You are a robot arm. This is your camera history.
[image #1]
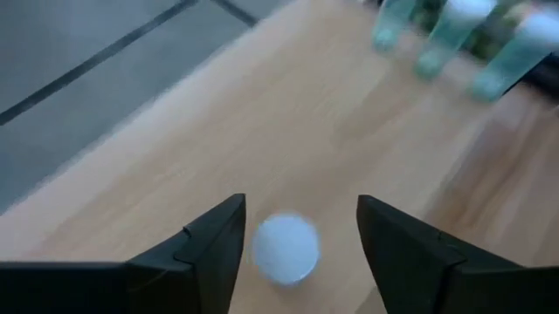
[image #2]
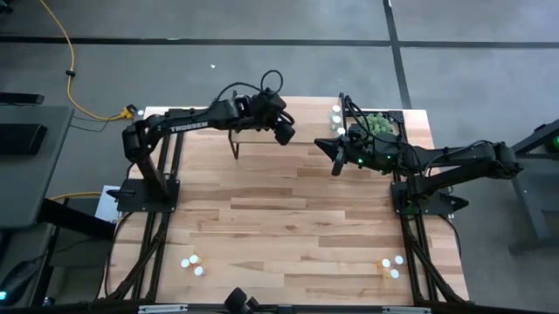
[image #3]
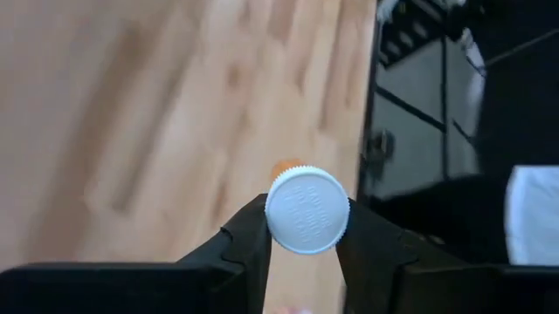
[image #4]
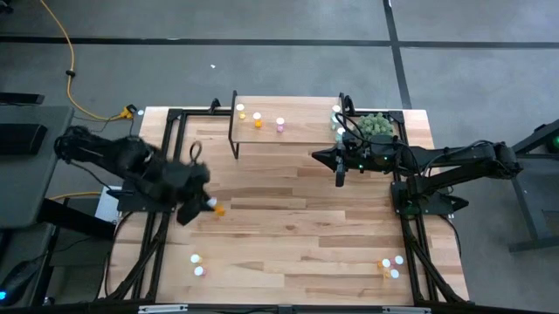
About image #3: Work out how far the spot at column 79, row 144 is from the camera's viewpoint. Estimated at 30.1 centimetres.
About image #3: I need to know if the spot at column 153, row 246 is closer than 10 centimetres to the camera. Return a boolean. false
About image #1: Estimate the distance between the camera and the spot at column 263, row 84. Approximately 21.4 centimetres.
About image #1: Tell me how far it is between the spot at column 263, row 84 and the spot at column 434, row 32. Roughly 13.0 centimetres.
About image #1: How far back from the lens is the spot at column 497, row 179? 34.5 centimetres.
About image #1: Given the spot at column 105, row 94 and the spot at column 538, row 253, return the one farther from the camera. The spot at column 105, row 94, it's more distant.
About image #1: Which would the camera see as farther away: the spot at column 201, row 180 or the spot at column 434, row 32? The spot at column 434, row 32.
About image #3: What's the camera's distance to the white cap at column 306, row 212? Approximately 8.3 centimetres.
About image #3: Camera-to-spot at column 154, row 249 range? I'd estimate 31.5 centimetres.
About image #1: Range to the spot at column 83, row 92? Roughly 133.3 centimetres.
